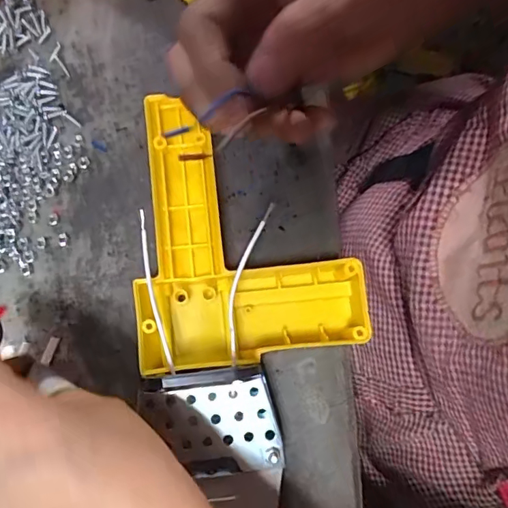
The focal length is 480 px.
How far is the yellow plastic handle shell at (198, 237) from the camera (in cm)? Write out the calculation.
Edge pixels: (163, 95), (163, 376)
Physical size ≈ 15.1 cm
Size in pixels = 376 - 95 = 281 px
Depth = focal length · physical size / size in pixels = 480 · 15.1 / 281 = 25.8 cm
